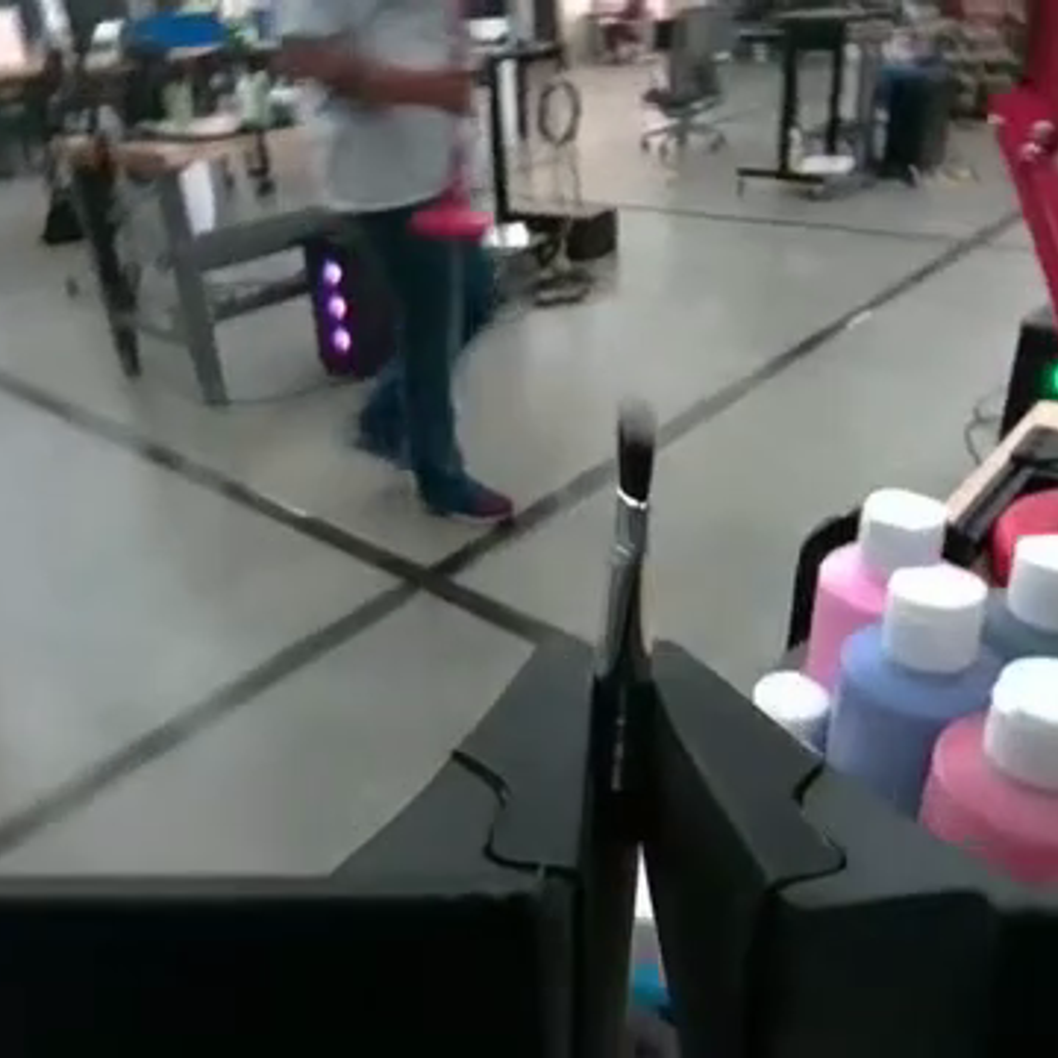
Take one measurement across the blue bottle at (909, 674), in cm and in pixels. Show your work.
True size ≈ 4.1 cm
Edge pixels: (853, 637), (968, 713)
Size in the image = √((968 - 853)² + (713 - 637)²) = 138 px
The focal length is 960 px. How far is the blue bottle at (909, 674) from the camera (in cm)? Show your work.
Distance = focal length × true size / size in the image = 960 × 4.1 / 138 = 28.5 cm
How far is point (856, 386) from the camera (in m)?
3.22
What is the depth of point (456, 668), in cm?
195.7
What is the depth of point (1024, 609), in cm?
29.9
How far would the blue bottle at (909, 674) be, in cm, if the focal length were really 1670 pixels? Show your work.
Distance = focal length × true size / size in the image = 1670 × 4.1 / 138 = 49.6 cm
